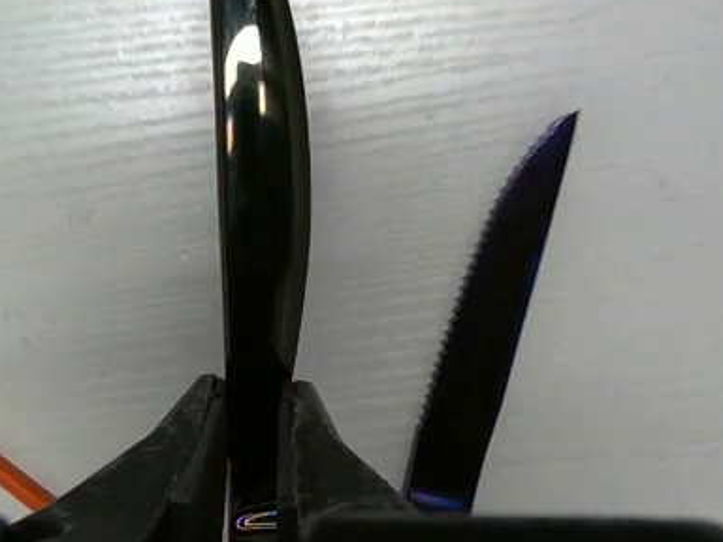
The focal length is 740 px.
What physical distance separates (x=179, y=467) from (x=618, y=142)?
5.50 inches

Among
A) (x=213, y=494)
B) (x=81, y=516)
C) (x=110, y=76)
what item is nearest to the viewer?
(x=81, y=516)

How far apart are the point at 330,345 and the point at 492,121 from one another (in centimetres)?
6.8

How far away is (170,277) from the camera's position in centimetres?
18.2

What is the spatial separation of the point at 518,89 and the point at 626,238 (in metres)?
0.047

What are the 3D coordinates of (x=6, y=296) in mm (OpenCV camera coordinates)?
(-89, 6, 178)

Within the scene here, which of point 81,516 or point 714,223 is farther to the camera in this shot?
point 714,223

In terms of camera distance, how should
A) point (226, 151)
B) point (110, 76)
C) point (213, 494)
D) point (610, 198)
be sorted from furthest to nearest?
point (610, 198) > point (110, 76) > point (226, 151) > point (213, 494)

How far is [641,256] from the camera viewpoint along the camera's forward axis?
7.66 inches

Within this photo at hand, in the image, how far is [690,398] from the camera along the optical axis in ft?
0.672

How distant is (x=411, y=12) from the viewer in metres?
0.176

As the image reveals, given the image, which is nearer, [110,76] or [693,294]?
[110,76]

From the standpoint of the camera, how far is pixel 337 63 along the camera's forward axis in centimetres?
17.6

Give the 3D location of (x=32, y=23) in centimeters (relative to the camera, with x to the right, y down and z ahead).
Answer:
(-7.6, -5.7, 16.6)

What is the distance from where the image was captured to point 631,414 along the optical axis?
204mm

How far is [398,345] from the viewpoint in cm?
19.2

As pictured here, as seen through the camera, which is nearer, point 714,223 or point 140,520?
point 140,520

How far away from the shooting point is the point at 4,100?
6.63 inches

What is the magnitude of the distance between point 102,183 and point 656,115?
0.135 m

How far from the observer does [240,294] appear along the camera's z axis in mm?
135

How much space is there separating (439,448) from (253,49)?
0.117 metres

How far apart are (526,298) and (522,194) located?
2.6 cm

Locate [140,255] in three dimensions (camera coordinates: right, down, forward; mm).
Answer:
(-55, -4, 180)
